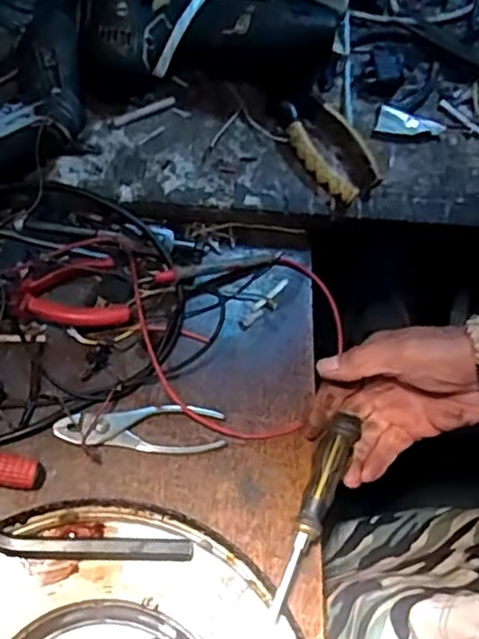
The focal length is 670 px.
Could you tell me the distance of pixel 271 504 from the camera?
19.88 inches

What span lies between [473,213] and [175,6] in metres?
0.296

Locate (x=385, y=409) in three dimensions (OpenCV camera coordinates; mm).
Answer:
(109, 70, 525)

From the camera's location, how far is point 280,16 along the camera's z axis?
55.8cm

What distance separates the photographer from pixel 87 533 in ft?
1.418

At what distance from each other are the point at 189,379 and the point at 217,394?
0.026 meters

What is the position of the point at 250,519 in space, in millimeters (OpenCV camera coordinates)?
(9, 151, 497)

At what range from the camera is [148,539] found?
439 millimetres

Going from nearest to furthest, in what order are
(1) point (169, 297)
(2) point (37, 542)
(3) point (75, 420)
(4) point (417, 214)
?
(2) point (37, 542) < (3) point (75, 420) < (1) point (169, 297) < (4) point (417, 214)

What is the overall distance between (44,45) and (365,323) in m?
0.912

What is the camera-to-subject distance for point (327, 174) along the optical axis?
1.898 ft

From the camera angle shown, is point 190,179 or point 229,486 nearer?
point 229,486

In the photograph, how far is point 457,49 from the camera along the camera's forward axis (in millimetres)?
673

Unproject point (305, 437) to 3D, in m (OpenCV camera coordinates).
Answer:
(0.051, 0.093, 0.528)

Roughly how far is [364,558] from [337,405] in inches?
7.84

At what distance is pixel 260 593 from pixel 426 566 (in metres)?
0.150

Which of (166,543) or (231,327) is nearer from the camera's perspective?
(166,543)

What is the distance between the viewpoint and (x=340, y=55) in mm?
628

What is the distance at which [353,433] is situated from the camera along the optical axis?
505 mm

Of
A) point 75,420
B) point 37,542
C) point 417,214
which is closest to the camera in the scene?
point 37,542

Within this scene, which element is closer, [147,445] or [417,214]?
[147,445]

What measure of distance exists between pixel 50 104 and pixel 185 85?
0.137m

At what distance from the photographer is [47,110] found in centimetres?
49.5
